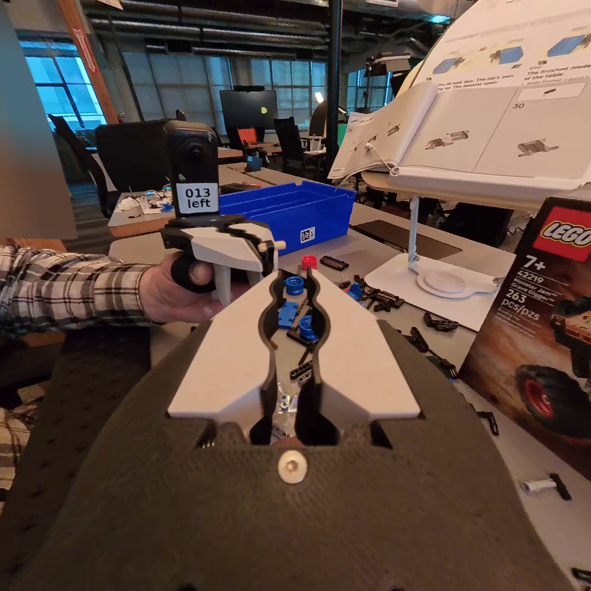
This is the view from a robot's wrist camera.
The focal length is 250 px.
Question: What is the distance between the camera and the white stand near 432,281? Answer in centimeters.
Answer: 41.3 cm

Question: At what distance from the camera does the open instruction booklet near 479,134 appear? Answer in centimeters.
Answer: 30.6 cm

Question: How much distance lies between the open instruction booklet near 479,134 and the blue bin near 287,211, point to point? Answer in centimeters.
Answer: 30.6 cm

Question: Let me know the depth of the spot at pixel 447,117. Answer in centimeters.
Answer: 33.4 cm

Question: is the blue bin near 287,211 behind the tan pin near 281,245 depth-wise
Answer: yes

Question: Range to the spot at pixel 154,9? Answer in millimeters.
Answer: 3911 mm

